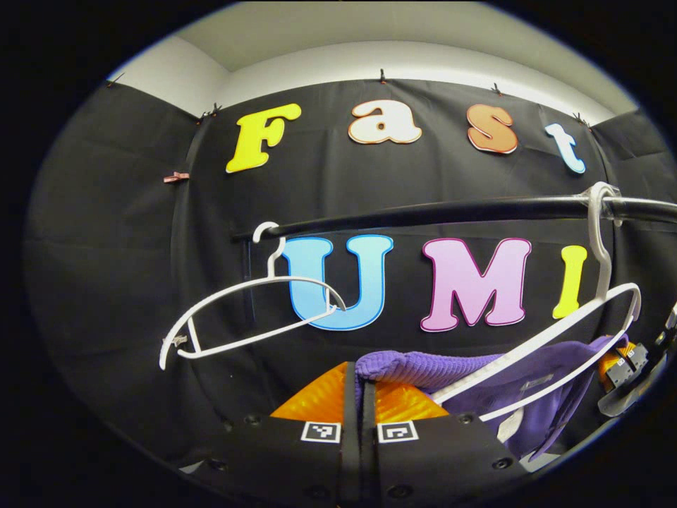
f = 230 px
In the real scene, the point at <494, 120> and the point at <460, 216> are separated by 77.6 cm, point to point.
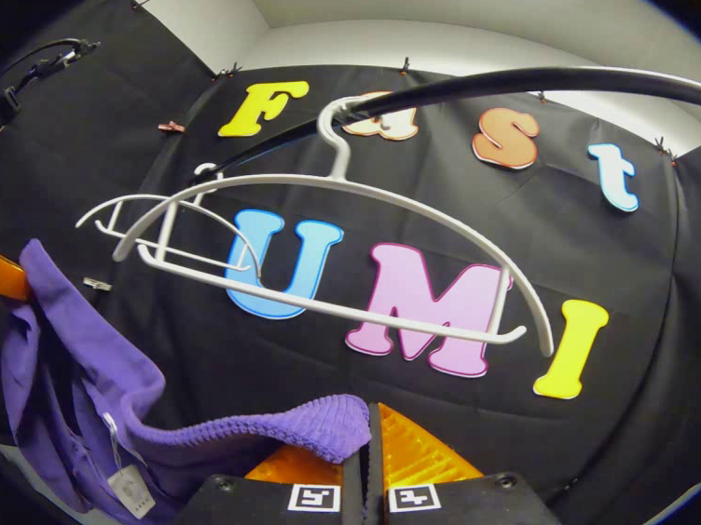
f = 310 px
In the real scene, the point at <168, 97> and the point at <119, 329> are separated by 106.0 cm, point to point.
